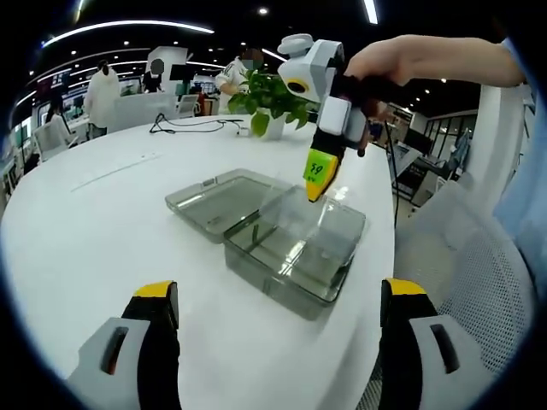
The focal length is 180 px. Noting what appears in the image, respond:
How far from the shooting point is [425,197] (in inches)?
84.58

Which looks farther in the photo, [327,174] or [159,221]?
[159,221]

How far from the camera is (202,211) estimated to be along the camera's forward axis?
0.695 ft

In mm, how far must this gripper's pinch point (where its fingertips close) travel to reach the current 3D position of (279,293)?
40

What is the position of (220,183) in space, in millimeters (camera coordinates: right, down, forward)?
(-93, -33, 280)

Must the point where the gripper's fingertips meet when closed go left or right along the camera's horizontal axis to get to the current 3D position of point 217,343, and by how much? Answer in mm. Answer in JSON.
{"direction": "left", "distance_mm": 53}

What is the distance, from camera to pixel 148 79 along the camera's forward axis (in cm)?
215.0

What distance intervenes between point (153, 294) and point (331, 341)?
0.497 ft

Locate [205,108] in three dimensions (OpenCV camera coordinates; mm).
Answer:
(-1714, -2253, 3610)

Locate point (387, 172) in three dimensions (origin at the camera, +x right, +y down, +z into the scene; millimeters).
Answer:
(501, -144, 704)

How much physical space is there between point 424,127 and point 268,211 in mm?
6026

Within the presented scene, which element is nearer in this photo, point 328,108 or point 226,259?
point 328,108

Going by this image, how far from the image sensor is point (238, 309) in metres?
0.14

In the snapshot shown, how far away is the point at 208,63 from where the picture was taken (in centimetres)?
378.4

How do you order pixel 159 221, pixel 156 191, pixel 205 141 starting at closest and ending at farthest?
pixel 159 221, pixel 156 191, pixel 205 141

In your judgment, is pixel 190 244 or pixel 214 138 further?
pixel 214 138

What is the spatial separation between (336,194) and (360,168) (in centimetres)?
31.0

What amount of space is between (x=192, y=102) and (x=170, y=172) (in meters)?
2.73

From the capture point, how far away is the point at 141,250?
16.4cm

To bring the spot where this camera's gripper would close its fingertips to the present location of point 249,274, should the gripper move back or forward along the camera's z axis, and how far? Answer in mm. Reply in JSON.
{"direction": "forward", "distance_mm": 47}

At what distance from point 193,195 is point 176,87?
378.2cm

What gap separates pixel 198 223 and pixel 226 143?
451 millimetres

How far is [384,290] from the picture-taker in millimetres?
88

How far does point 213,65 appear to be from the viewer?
12.725ft

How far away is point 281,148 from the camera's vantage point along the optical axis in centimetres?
61.8

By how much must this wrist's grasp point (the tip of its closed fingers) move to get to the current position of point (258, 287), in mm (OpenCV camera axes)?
(-23, 26, 51)

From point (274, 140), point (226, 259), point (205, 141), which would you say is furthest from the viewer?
point (274, 140)
